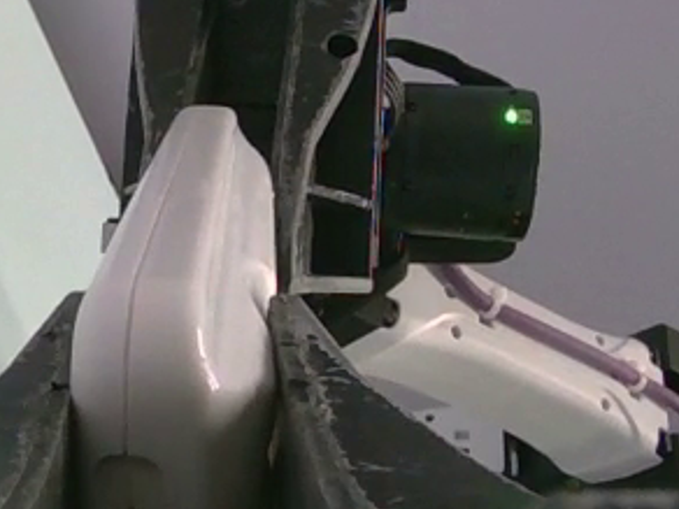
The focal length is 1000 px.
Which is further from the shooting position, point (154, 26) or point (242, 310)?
point (154, 26)

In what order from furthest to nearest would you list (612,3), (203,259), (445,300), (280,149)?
(612,3), (445,300), (280,149), (203,259)

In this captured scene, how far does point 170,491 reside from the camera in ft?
0.335

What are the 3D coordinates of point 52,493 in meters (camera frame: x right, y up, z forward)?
(-0.024, -0.020, 0.084)

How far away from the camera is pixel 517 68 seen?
79.8cm

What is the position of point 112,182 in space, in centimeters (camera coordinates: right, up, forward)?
(-21.0, 6.6, 90.2)

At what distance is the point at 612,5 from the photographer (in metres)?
0.759

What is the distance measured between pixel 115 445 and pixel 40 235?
2.317ft

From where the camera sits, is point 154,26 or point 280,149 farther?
point 154,26

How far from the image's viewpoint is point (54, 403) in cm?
9.7

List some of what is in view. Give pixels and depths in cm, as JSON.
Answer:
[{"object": "remote control", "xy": [187, 298], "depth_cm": 10.7}]

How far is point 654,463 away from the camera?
1.755ft

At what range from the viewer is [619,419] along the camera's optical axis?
51.8 centimetres

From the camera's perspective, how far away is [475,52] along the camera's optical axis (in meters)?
0.799

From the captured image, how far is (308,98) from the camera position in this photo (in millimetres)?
241

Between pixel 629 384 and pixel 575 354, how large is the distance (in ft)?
0.113
